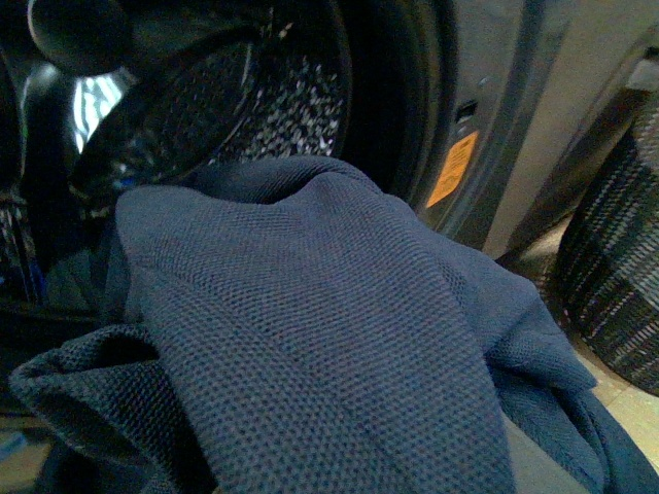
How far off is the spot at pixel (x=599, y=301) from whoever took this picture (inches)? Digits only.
22.8
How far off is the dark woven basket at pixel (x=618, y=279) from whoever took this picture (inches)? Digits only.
21.1
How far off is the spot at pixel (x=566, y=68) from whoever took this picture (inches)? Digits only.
12.0
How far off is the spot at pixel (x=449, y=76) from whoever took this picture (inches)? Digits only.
9.9
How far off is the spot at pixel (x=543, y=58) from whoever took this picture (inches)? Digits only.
10.9
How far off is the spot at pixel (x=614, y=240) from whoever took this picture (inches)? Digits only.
20.6
